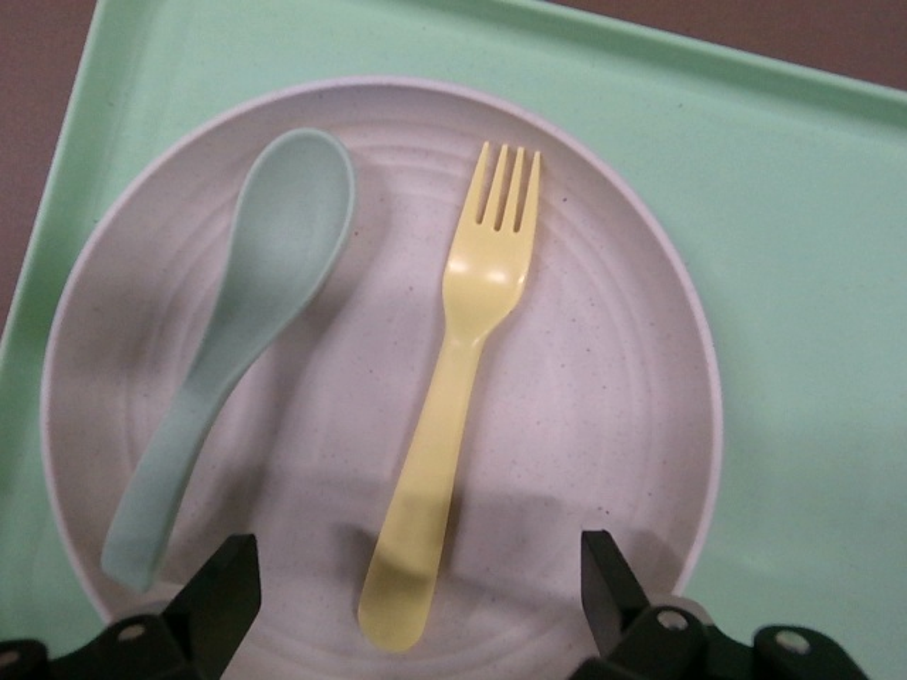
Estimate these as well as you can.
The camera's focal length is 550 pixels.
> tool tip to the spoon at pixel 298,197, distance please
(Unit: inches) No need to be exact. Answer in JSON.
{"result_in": 4}
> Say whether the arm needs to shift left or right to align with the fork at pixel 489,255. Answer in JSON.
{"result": "right"}
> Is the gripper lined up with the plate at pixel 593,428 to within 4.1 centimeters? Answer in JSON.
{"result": false}
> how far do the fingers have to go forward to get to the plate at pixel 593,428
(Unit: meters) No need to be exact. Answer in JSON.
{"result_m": 0.01}
